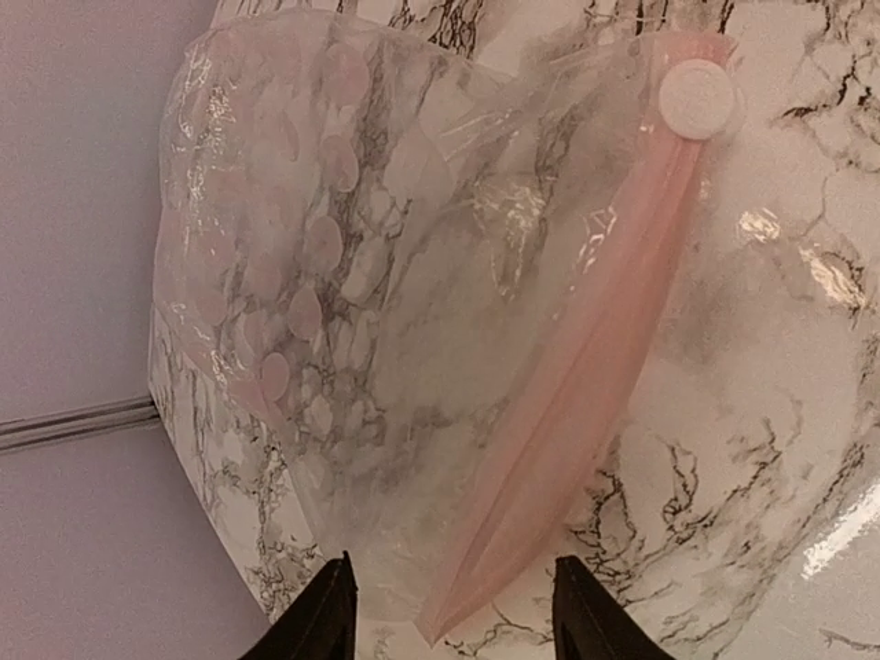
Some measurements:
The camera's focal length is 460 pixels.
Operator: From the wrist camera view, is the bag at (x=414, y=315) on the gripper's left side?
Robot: yes
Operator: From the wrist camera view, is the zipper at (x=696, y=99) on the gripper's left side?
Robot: no
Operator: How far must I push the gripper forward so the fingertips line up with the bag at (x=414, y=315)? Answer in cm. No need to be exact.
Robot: 12 centimetres
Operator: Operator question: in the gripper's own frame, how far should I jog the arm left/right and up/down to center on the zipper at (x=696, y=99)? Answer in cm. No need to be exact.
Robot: 7 centimetres to the right; 11 centimetres up
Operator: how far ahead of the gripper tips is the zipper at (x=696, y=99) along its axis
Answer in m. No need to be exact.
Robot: 0.07 metres
